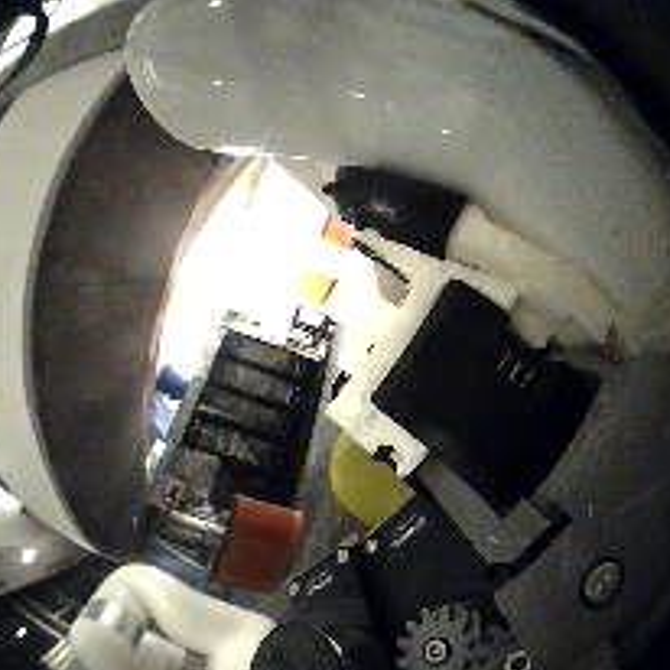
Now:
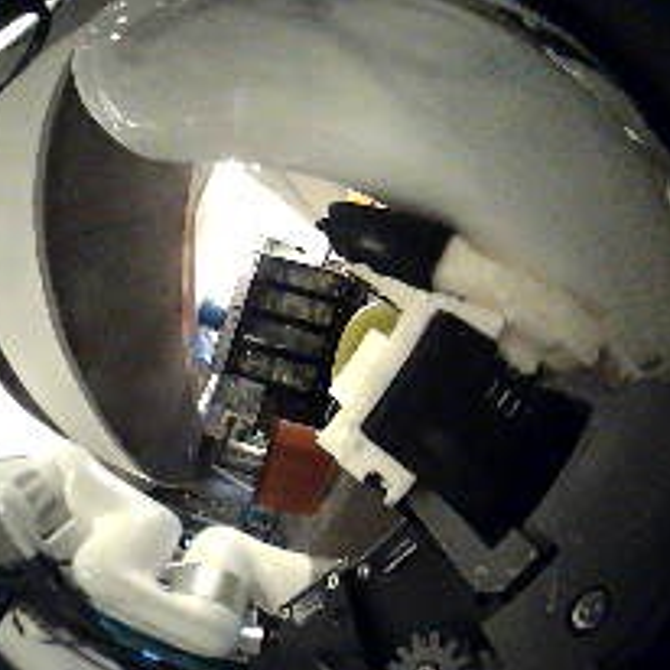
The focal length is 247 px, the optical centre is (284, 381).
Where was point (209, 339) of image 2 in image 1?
[163, 407]
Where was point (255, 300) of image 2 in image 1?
[216, 373]
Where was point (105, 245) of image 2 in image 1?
[88, 300]
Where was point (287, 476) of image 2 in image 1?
[245, 553]
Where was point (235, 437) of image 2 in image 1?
[185, 511]
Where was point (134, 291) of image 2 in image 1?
[105, 351]
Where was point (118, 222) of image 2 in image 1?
[105, 279]
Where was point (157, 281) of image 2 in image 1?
[128, 344]
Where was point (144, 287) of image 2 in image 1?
[115, 349]
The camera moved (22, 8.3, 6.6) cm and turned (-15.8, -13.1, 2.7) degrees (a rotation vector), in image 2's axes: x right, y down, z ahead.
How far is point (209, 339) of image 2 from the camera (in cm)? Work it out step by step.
Same point in image 1: (163, 407)
Lens distortion: too large to triangulate
Depth by eye ≈ 394.7 cm
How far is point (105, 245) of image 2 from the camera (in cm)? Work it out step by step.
Same point in image 1: (88, 300)
Lens distortion: too large to triangulate
Depth by eye ≈ 136.4 cm
